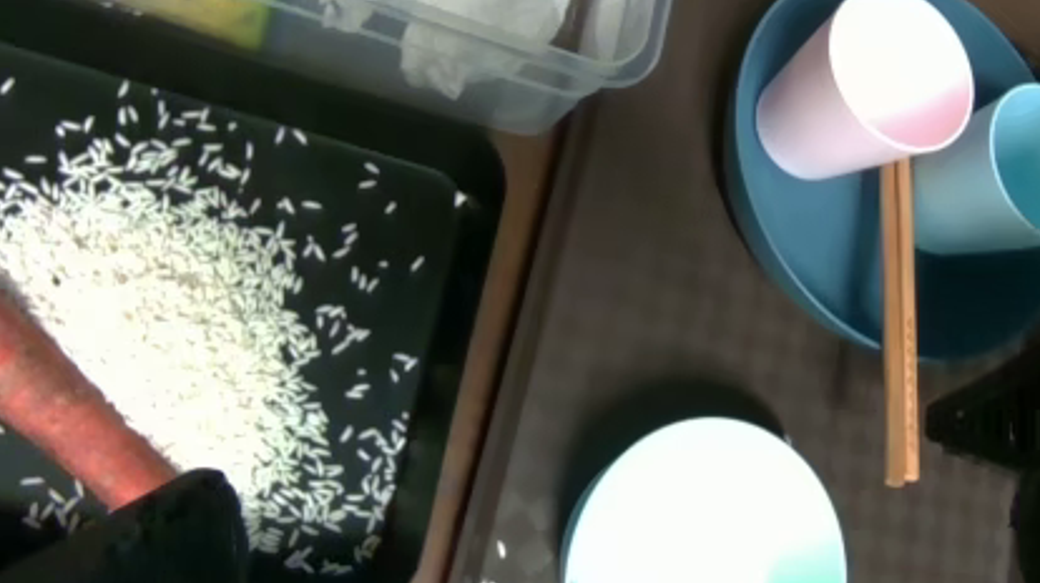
Suppose a half-photo thumbnail must exclude the pink cup. Which half, right or left, should it show? left
Which way should the pink cup slide to get closer to the centre of the photo, right or left? left
